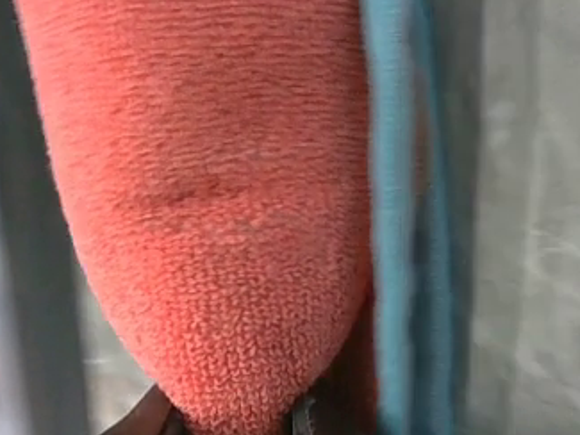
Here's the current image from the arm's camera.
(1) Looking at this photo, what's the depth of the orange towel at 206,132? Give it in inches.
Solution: Estimated at 4.0 in.
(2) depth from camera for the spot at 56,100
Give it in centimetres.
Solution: Roughly 10.9 cm.
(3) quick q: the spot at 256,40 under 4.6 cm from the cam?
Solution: no
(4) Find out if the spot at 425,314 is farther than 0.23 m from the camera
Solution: no
